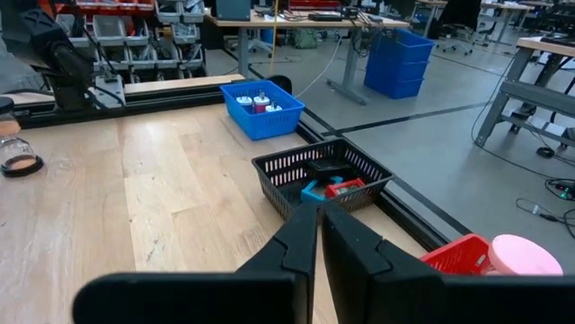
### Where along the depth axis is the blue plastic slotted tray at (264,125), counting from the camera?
I'd say 51.2 centimetres.

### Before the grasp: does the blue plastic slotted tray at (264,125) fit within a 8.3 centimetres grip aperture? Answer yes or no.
No.

